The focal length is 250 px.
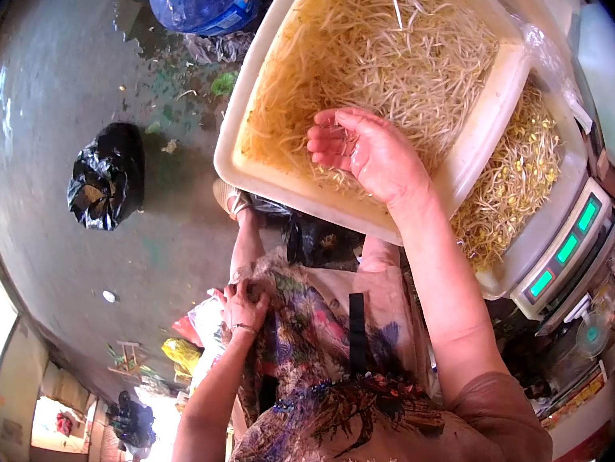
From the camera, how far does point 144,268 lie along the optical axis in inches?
41.05

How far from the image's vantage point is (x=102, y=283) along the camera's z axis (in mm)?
1062

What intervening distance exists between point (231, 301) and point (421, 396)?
402 mm

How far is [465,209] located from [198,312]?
91.8cm

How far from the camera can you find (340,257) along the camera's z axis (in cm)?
107.8

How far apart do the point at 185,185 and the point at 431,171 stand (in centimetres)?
80.4

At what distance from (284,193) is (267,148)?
0.06m

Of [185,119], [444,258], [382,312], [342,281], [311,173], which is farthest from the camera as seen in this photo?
[185,119]

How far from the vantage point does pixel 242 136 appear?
0.27 m

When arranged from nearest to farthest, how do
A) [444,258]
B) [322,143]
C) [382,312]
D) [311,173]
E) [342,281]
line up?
[444,258] < [322,143] < [311,173] < [382,312] < [342,281]

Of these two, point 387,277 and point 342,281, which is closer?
point 387,277

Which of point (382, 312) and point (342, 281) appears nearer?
point (382, 312)

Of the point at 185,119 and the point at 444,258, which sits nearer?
the point at 444,258

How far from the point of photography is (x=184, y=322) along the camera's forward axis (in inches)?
46.12

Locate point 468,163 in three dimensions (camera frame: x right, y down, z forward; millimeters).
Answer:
(209, -88, 258)

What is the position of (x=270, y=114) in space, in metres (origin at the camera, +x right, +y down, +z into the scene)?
(-0.043, -0.136, 0.260)

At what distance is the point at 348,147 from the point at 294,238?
1.298 ft

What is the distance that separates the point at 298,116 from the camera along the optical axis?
0.871 feet

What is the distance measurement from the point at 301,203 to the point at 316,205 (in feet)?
0.06

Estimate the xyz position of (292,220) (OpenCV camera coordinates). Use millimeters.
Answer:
(-43, -28, 678)

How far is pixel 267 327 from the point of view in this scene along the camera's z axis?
1.543 feet

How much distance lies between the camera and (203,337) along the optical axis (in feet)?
2.74

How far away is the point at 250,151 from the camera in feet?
0.92
